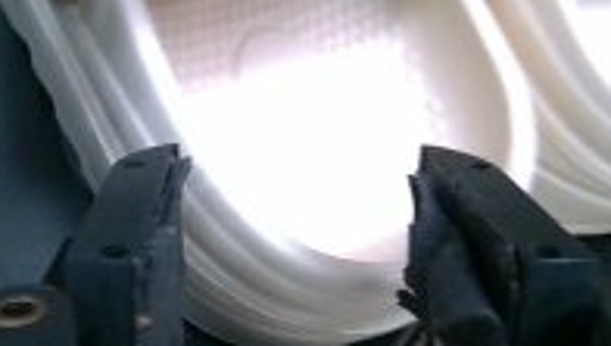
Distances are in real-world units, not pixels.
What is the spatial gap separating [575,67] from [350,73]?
2.03 inches

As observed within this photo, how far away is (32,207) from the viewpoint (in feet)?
0.519

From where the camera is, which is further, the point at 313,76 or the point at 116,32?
the point at 313,76

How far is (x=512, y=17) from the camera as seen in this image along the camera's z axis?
165mm

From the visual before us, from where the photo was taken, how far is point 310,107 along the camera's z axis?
0.155 metres

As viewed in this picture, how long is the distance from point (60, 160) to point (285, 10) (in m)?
0.066

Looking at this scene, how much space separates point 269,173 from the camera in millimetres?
144

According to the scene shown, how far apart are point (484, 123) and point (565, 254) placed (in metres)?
0.077

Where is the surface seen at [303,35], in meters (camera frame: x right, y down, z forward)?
(-0.001, -0.032, 0.160)

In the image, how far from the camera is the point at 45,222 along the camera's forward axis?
15.8 cm

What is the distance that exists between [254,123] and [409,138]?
3.5cm

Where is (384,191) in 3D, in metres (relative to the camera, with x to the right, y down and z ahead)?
(0.017, 0.004, 0.149)

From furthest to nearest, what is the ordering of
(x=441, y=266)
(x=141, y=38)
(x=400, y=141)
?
(x=400, y=141)
(x=141, y=38)
(x=441, y=266)

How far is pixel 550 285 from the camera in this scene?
7.8cm

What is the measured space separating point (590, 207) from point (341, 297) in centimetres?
8.6

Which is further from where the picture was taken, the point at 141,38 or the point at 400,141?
the point at 400,141

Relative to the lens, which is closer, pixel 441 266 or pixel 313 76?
pixel 441 266

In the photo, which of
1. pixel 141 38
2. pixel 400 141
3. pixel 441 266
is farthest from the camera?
pixel 400 141

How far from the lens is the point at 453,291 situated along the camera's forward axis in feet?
0.292

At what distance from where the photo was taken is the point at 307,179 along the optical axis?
0.146m

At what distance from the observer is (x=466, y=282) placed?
89 millimetres

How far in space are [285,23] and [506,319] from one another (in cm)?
9.9

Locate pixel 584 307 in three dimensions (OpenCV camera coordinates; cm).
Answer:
(3.1, 1.5, 7.9)
